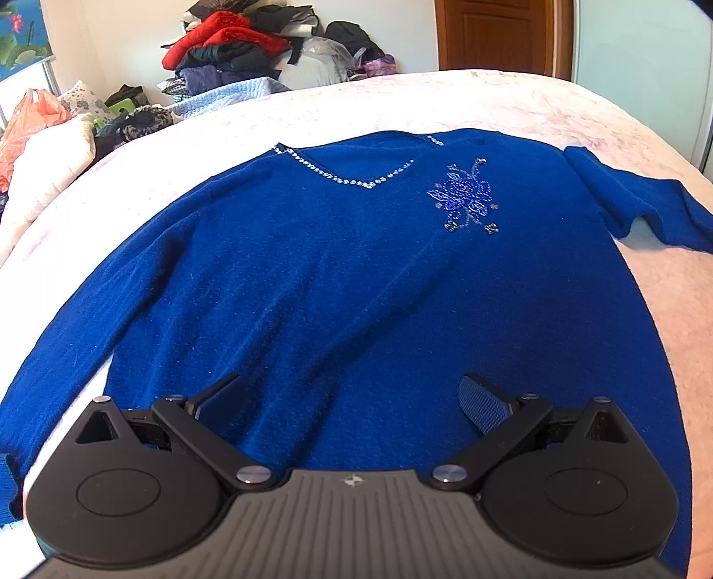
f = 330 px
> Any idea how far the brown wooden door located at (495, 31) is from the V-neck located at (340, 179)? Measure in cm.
240.4 centimetres
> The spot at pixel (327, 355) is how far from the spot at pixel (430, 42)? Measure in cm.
248.3 centimetres
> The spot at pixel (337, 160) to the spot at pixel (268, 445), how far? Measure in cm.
29.2 centimetres
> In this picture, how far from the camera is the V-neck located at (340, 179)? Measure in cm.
31.3 centimetres
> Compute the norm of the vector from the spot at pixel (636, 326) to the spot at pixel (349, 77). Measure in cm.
205.9 centimetres
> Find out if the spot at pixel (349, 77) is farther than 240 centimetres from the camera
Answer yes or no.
no
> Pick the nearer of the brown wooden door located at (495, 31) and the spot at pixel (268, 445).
the spot at pixel (268, 445)
